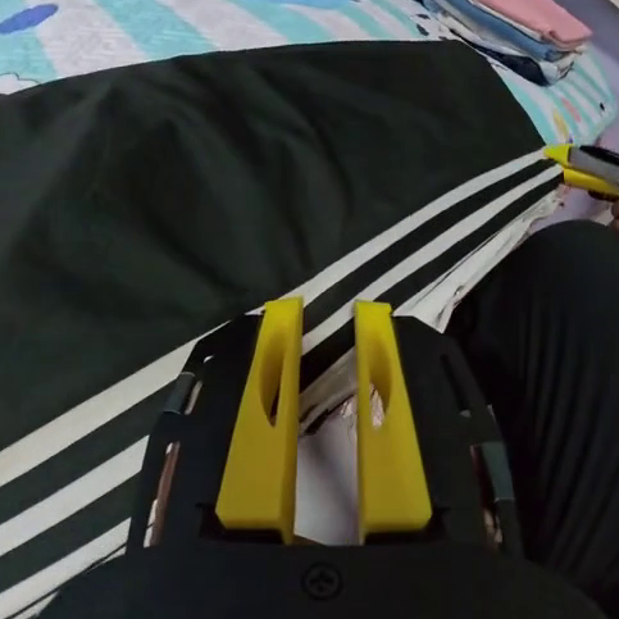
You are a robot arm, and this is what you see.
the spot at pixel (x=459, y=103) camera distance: 0.440 m.
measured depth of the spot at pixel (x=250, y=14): 0.487 m.
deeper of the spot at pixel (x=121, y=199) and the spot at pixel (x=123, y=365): The spot at pixel (x=121, y=199).
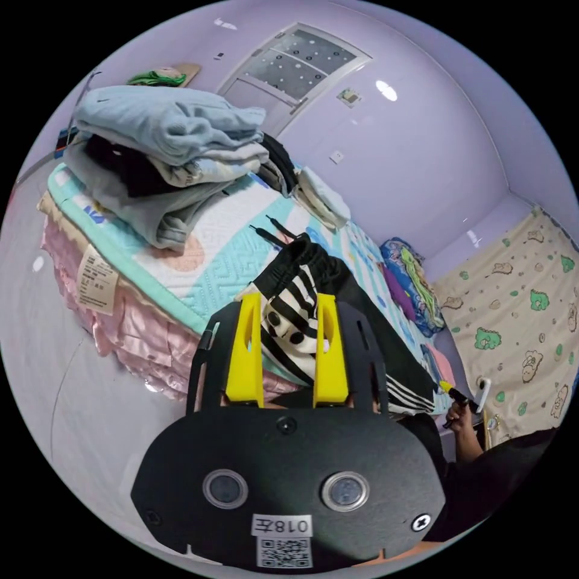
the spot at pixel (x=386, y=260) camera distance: 2.245 m.
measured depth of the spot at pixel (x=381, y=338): 0.665 m.
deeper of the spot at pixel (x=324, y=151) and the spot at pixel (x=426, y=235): The spot at pixel (x=426, y=235).
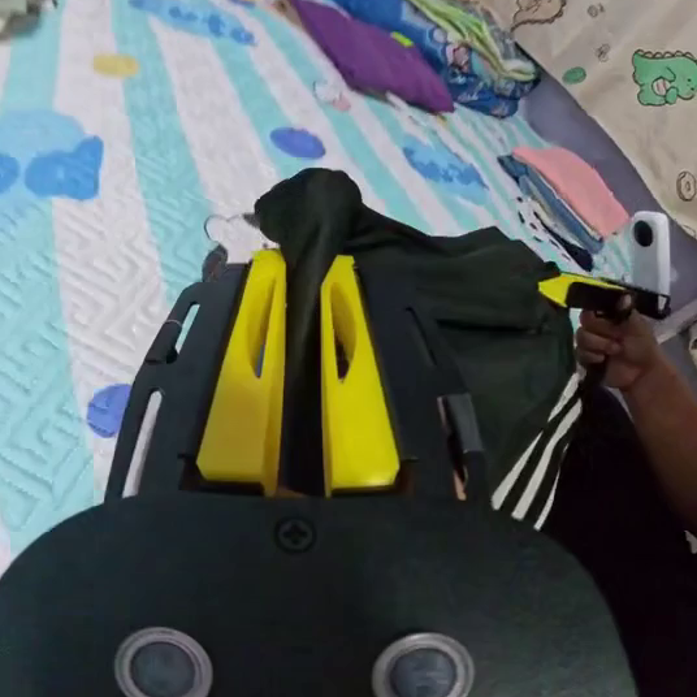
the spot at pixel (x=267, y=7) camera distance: 0.786 m.
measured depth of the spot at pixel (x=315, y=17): 0.806 m.
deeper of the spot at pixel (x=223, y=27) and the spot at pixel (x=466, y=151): The spot at pixel (x=466, y=151).
